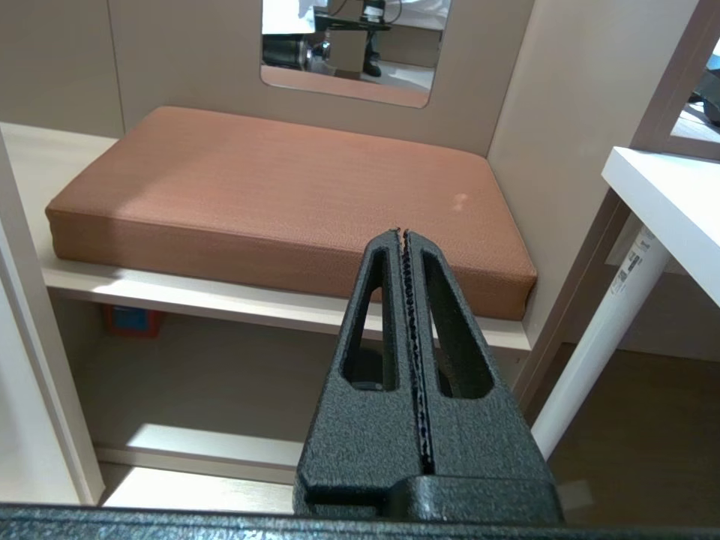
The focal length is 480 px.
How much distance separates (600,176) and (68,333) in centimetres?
89.0

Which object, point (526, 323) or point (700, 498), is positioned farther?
point (700, 498)

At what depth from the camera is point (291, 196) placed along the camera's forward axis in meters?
0.74

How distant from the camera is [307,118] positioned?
3.292 feet

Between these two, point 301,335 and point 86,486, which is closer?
point 86,486

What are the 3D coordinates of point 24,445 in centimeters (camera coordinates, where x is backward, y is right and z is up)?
(-68.3, -48.3, -25.3)

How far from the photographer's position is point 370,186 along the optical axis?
811 millimetres

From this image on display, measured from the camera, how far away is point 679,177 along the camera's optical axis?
1.513 feet

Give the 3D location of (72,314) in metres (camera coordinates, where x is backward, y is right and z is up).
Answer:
(-0.876, -0.528, -0.082)

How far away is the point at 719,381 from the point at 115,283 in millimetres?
1422

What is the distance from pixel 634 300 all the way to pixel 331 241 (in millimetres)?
372

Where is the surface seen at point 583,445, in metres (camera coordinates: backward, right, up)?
(-1.061, 0.487, -0.385)

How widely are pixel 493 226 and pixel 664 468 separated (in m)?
0.73

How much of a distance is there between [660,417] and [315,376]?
2.699 ft

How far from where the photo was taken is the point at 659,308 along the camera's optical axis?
121.4 centimetres

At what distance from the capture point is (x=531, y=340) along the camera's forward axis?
688 mm

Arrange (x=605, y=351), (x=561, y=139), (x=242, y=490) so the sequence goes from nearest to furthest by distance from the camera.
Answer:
(x=605, y=351) → (x=561, y=139) → (x=242, y=490)

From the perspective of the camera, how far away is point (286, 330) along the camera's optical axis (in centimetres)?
110.2

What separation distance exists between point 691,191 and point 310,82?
730 millimetres

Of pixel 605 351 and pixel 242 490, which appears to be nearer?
pixel 605 351

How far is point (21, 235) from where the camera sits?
53.3 cm

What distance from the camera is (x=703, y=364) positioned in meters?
1.29

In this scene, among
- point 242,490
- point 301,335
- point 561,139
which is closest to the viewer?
point 561,139
